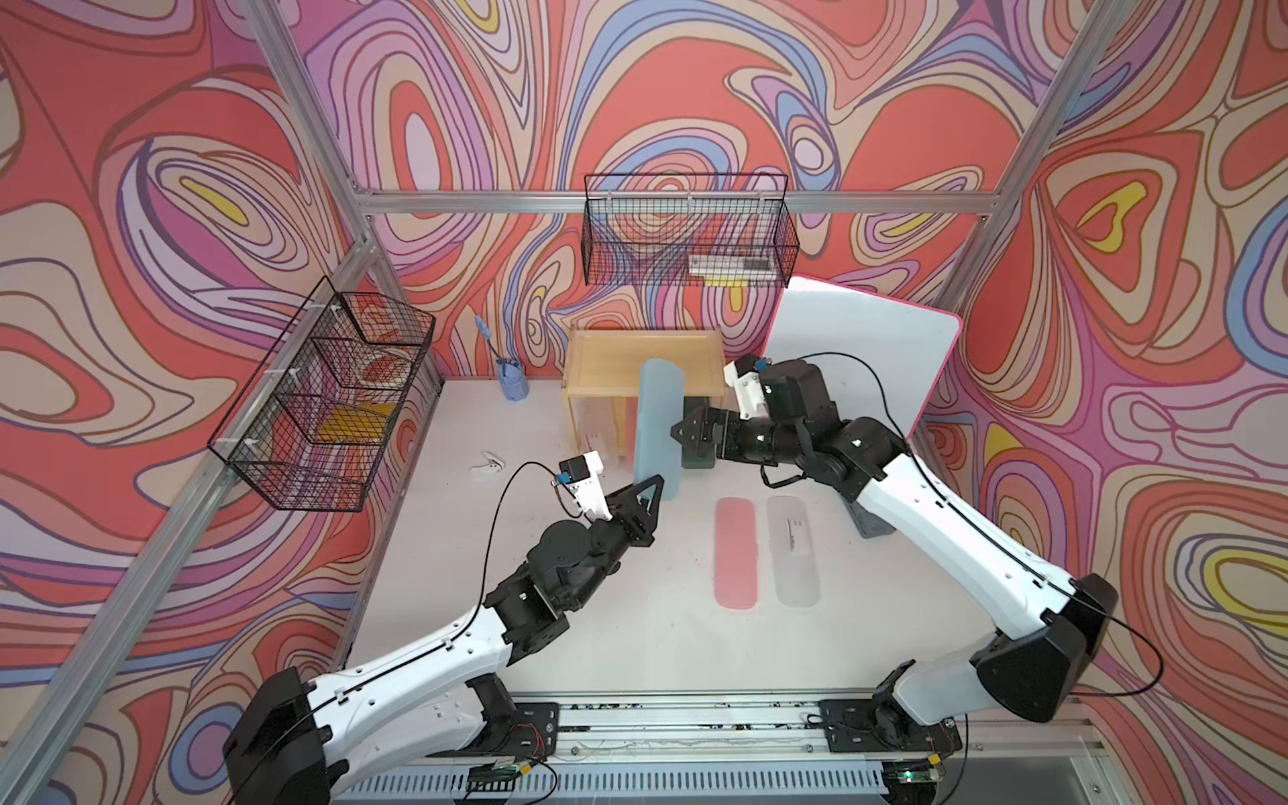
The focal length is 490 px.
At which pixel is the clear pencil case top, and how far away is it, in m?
(794, 562), 0.924 m
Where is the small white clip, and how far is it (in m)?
(490, 470), 1.041 m
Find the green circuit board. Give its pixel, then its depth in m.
(500, 774), 0.714 m
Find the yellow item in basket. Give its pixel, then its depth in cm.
(358, 424), 73.2 cm
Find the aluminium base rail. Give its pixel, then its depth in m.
(514, 747), 0.728 m
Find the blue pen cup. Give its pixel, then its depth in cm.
(514, 376), 113.0 cm
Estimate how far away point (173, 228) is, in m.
0.57
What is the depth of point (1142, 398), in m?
0.66
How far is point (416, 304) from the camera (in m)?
1.09
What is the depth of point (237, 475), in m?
0.63
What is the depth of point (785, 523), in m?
0.96
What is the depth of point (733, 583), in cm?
89.1
